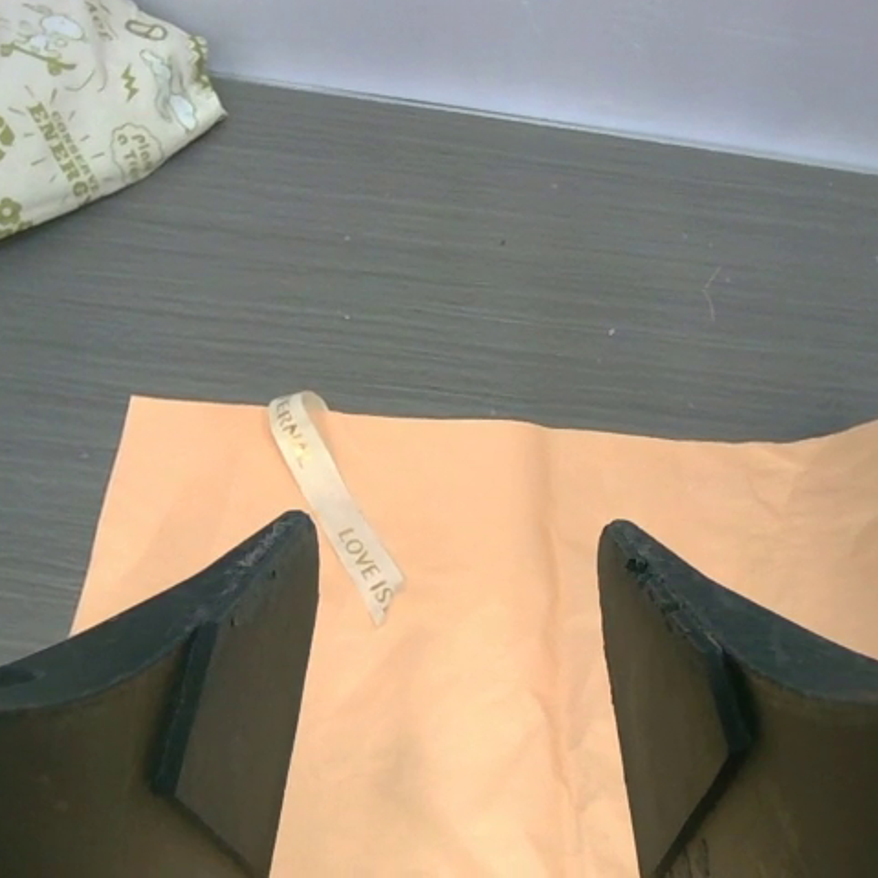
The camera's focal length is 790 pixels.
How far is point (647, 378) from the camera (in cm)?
54.3
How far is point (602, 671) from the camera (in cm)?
43.5
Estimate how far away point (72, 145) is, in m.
0.53
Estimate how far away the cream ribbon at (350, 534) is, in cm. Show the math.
Actual size ≈ 14.1 cm
Edges: (288, 397), (386, 613)
Size in pixels = √((386 - 288)² + (613 - 397)²) = 237 px
Distance = focal length × actual size / size in pixels = 790 × 14.1 / 237 = 47.0 cm
